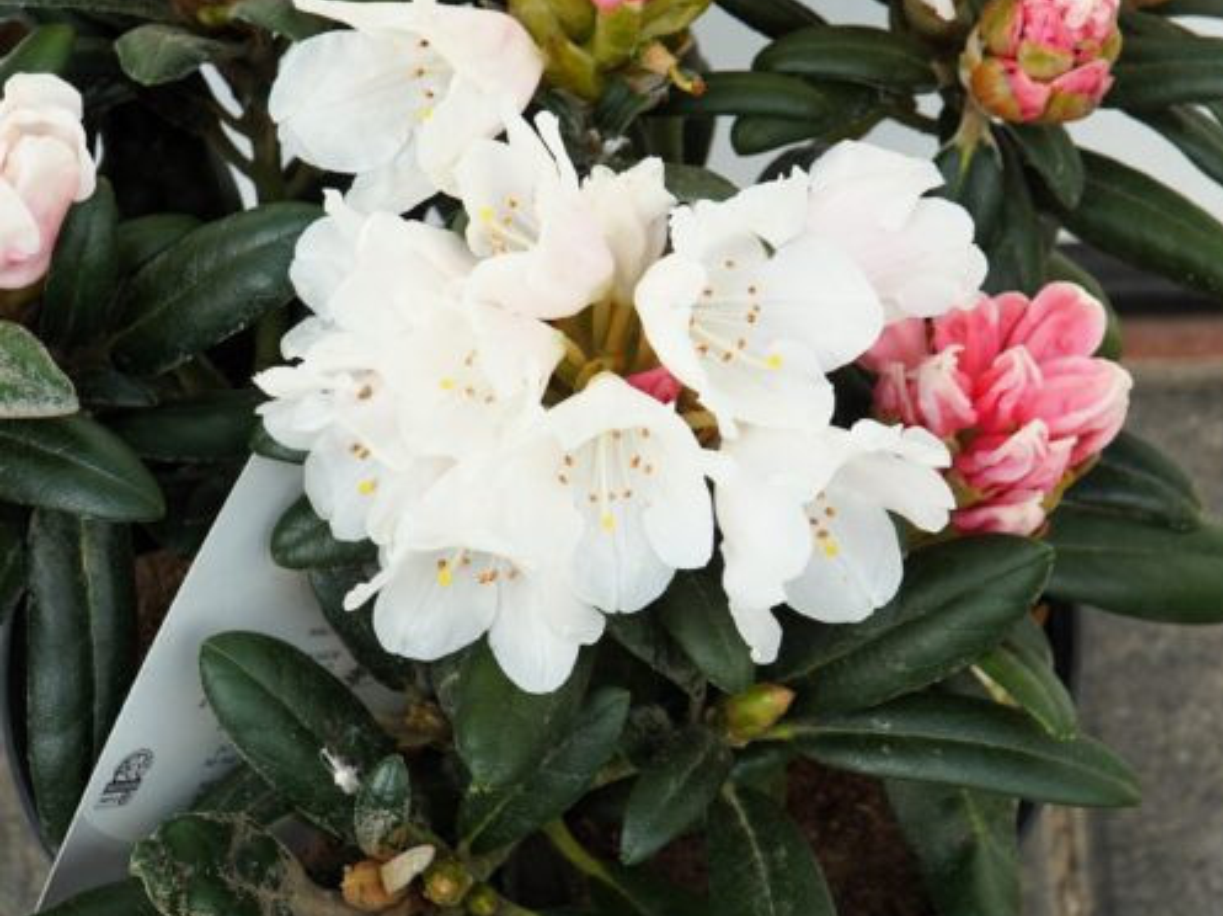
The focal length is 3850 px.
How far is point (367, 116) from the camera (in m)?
0.90
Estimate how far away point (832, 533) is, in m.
0.90
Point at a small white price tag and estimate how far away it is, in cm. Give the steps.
Location: (168, 683)
Edges: (45, 904), (301, 471)
Size in pixels = sqrt((301 - 45)^2 + (904 - 471)^2) = 503 px
Actual size: about 12.6 cm
Depth = focal length * actual size / size in pixels = 3850 * 12.6 / 503 = 96.4 cm
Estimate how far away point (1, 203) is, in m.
0.89
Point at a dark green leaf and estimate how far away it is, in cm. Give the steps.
Location: (963, 752)
Edges: (786, 722), (1130, 776)
Size in pixels = sqrt((1130 - 786)^2 + (776 - 722)^2) = 348 px
Actual size: about 8.7 cm
Depth = focal length * actual size / size in pixels = 3850 * 8.7 / 348 = 96.2 cm
